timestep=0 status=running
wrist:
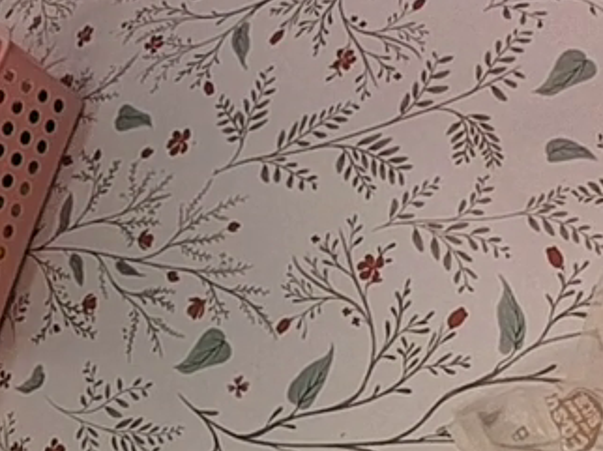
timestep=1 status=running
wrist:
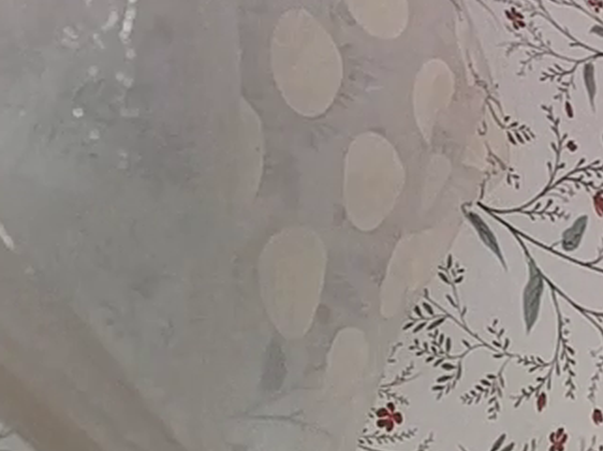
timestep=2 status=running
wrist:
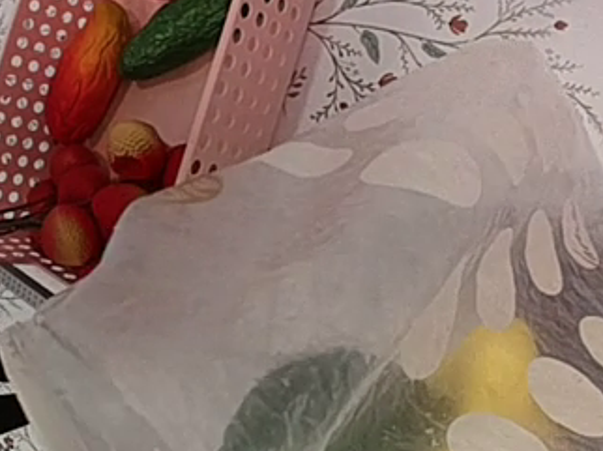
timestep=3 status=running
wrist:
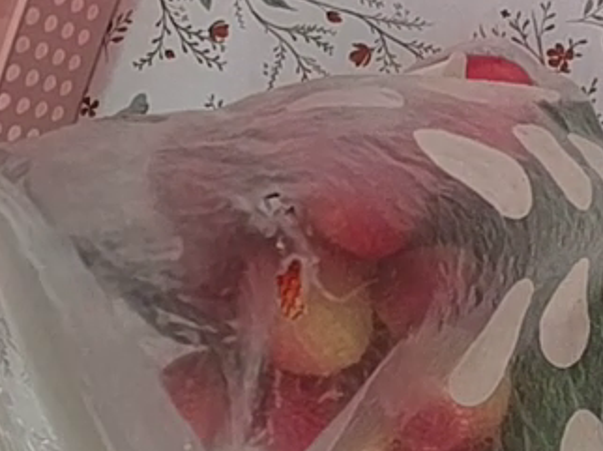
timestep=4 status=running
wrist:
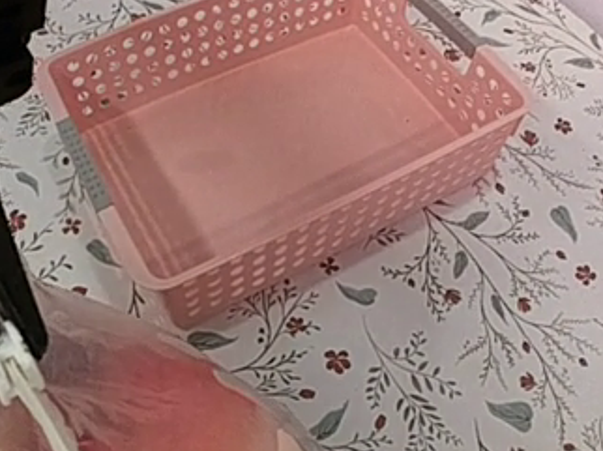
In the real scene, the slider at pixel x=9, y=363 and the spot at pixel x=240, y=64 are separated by 45 centimeters, point to point.
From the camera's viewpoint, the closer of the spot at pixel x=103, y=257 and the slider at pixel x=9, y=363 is the slider at pixel x=9, y=363.
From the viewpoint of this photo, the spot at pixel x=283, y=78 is 52 centimeters away.
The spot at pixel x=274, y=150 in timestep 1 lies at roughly 29 centimeters from the camera.
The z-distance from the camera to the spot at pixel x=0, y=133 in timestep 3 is 29 centimeters.
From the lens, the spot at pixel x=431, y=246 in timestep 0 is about 29 centimeters away.
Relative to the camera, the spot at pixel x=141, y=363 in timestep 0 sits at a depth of 33 centimeters.
